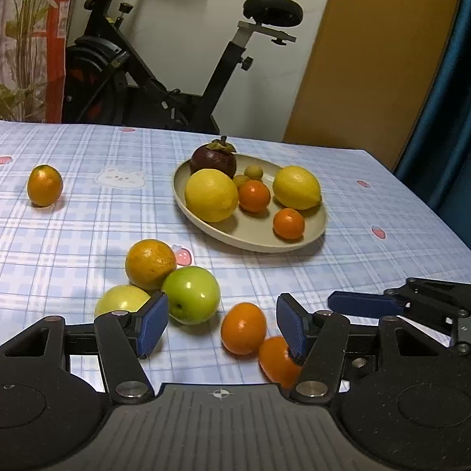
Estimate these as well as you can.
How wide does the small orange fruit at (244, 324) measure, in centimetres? 3.4
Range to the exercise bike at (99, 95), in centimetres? 108.5
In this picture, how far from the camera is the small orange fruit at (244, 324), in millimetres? 215
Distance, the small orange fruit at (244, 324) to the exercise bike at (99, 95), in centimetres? 117.1
